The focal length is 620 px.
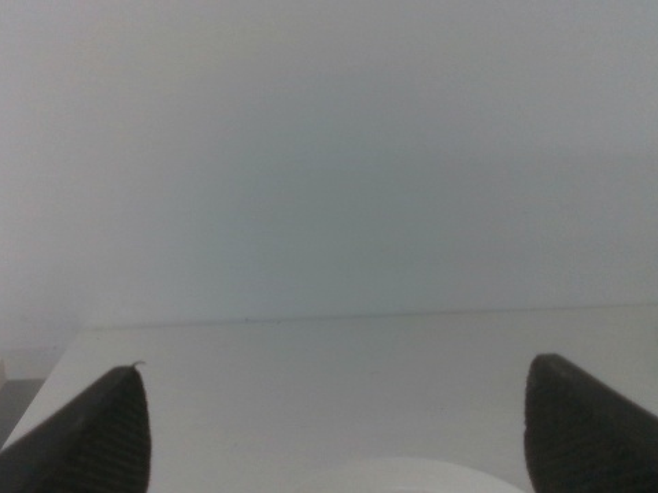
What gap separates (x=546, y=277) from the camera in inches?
26.54

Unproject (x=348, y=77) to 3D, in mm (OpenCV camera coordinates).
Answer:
(19, -160, 589)

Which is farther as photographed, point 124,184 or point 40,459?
point 124,184

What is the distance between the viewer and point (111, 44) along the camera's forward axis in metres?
0.565

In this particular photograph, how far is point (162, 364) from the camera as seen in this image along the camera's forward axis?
1.910 ft

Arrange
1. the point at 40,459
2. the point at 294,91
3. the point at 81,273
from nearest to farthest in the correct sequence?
the point at 40,459 < the point at 294,91 < the point at 81,273

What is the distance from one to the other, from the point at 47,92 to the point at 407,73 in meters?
0.337

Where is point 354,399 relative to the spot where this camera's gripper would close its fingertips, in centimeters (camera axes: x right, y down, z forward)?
(2.0, 9.7, 40.0)

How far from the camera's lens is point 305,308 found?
26.12 inches

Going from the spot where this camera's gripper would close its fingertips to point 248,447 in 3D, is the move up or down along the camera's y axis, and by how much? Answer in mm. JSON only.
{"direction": "down", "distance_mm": 118}

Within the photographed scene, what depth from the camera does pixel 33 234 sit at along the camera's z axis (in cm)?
61.8

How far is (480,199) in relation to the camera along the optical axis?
638mm

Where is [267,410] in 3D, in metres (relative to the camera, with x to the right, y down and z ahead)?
(-0.050, 0.134, 0.505)

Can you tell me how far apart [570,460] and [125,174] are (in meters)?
0.566

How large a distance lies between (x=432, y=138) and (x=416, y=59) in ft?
0.254

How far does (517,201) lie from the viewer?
64.3cm

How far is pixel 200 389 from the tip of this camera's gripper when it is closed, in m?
0.443

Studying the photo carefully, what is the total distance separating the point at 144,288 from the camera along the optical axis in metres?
0.644

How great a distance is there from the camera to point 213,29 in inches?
22.35

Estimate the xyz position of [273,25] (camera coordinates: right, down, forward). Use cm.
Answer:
(-5.1, -20.3, 57.0)

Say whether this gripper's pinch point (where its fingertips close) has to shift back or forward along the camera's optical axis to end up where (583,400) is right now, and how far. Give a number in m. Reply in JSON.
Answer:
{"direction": "back", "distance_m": 0.022}

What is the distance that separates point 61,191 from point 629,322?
1.936ft

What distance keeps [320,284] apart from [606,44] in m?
0.362

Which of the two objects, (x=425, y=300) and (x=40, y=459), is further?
(x=425, y=300)

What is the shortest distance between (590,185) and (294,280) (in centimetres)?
31.9

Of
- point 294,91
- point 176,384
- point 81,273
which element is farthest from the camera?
point 81,273

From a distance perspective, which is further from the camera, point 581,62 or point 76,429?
point 581,62
